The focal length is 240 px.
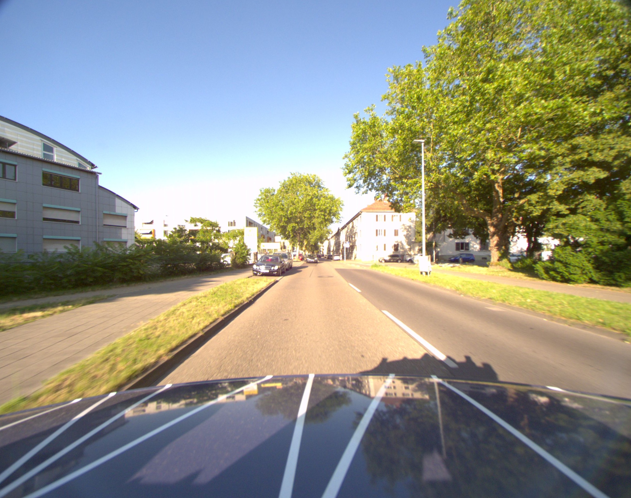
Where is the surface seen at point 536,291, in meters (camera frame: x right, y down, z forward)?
(9.39, 1.81, 10.18)

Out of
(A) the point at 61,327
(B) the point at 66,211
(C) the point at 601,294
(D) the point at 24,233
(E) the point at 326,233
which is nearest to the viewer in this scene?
(A) the point at 61,327

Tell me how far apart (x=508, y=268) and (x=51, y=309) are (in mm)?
24729

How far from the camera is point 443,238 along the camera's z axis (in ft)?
148

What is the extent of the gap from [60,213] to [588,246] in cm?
3987

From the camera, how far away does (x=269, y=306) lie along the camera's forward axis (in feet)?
24.4

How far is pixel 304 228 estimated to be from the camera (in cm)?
5152

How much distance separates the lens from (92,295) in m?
8.67

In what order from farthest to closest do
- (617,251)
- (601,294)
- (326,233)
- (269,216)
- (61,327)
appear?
(326,233)
(269,216)
(617,251)
(601,294)
(61,327)

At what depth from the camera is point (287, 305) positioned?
757 centimetres

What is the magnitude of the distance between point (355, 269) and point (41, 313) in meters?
19.3

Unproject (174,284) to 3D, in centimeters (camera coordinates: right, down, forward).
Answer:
(-709, 177, 1177)

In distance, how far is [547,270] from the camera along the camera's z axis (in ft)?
41.5

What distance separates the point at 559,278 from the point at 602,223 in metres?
2.81

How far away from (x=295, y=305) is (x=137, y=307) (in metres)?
4.63

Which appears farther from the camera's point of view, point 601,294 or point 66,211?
point 66,211

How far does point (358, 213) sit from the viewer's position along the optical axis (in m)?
49.1

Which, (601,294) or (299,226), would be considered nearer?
(601,294)

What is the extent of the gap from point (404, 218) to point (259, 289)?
4224 cm

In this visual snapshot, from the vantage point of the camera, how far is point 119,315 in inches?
235

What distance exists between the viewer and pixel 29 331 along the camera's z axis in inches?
186

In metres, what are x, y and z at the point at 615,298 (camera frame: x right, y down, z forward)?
(10.89, 1.79, 8.74)
